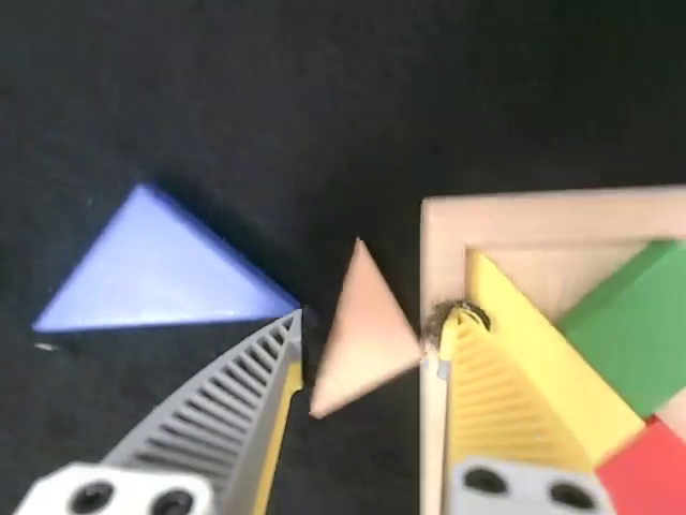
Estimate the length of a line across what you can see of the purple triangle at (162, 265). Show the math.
Real size ≈ 3.2 cm
Opposite edges: (159, 192), (166, 324)
Size in pixels = √((166 - 159)² + (324 - 192)²) = 132 px
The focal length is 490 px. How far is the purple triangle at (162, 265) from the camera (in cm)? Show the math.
Depth = focal length × real size / size in pixels = 490 × 3.2 / 132 = 11.9 cm
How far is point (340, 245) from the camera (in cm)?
11.8
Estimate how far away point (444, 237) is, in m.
0.116
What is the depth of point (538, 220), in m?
0.115
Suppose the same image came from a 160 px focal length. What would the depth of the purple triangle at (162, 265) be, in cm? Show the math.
Depth = focal length × real size / size in pixels = 160 × 3.2 / 132 = 3.9 cm
